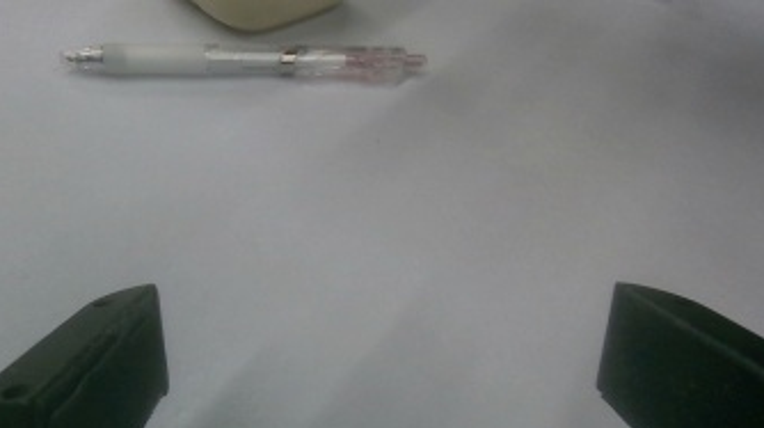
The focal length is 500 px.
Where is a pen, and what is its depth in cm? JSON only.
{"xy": [362, 62], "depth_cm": 21.6}
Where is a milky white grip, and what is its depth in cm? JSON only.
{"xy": [129, 58], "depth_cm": 19.3}
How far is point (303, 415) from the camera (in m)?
0.13
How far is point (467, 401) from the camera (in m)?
0.14
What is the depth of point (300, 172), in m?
0.18
